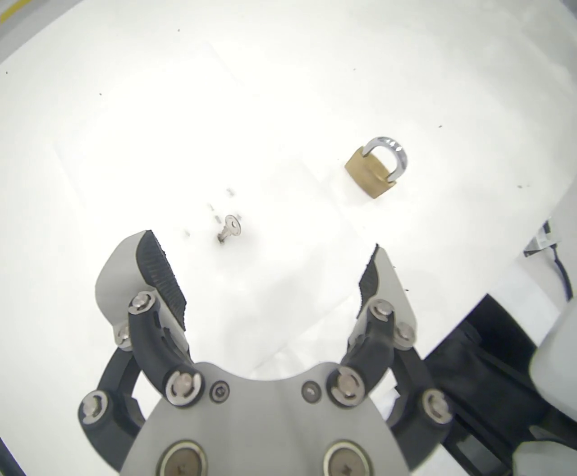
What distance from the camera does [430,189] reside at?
0.702ft

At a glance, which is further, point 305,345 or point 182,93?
point 182,93

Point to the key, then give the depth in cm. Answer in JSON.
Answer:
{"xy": [230, 224], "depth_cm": 19.6}

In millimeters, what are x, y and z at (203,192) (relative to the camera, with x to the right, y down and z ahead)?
(-67, -46, 205)

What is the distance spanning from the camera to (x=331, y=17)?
23.5 cm

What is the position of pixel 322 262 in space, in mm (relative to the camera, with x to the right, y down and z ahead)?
(46, 21, 201)

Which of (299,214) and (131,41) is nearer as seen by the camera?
(299,214)

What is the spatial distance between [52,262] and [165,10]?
0.311 metres

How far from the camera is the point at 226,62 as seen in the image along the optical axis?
0.737ft

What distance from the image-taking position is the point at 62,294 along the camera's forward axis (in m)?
0.190

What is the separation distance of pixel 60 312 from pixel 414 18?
51.0 centimetres

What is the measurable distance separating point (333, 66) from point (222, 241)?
0.733 ft

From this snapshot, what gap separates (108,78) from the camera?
22.1 centimetres

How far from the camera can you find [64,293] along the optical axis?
0.623 feet

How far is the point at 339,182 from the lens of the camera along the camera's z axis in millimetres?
211

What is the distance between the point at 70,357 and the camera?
7.20 inches

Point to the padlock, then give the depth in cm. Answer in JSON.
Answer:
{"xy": [370, 175], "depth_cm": 18.7}

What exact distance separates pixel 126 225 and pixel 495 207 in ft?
1.234
